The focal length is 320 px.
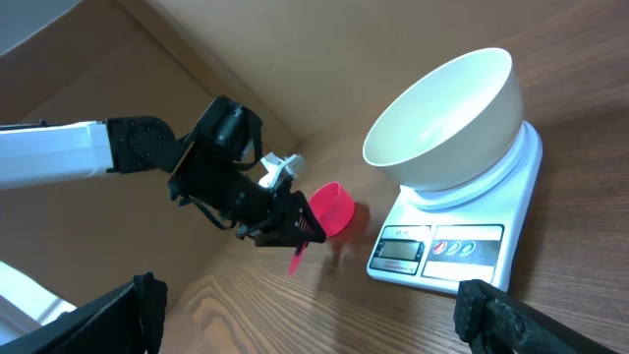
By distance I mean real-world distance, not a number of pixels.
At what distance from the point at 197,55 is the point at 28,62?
1.424 ft

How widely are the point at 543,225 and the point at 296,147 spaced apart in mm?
893

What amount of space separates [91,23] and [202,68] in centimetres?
31.7

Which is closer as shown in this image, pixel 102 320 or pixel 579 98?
pixel 102 320

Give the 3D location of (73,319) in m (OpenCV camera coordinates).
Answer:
(-0.050, 0.030, 0.067)

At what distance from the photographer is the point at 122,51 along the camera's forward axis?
93.2 centimetres

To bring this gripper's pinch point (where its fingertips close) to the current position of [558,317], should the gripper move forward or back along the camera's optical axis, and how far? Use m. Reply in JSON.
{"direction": "forward", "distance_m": 0.115}

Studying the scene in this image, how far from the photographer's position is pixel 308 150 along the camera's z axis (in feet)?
3.208

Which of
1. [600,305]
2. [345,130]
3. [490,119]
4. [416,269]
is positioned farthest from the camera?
[345,130]

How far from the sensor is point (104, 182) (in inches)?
33.89

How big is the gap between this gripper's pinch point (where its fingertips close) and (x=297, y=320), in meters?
0.362

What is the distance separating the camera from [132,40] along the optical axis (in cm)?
94.9

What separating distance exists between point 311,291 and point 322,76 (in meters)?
0.602

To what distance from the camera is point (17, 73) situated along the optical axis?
2.652 ft

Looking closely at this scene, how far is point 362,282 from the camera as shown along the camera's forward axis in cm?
37.8

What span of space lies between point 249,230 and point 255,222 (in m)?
0.023

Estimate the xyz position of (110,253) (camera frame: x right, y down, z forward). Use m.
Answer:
(-0.538, 0.206, 0.847)

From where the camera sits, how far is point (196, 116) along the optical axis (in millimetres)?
1009

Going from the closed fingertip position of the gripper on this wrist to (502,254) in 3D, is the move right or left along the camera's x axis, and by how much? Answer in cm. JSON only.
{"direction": "right", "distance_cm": 15.0}

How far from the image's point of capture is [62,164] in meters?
0.314

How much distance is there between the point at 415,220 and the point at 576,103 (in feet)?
0.667

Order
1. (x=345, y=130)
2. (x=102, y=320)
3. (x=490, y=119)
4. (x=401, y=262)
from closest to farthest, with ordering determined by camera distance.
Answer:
1. (x=102, y=320)
2. (x=490, y=119)
3. (x=401, y=262)
4. (x=345, y=130)

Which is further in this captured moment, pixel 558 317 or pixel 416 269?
pixel 416 269

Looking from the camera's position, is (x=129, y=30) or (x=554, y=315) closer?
(x=554, y=315)

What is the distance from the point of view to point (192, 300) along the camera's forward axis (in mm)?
796

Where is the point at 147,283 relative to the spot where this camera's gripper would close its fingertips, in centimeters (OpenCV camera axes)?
(-4.7, -0.4, -0.3)

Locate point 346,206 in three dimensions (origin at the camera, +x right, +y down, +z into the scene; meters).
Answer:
(0.055, 0.046, 0.494)
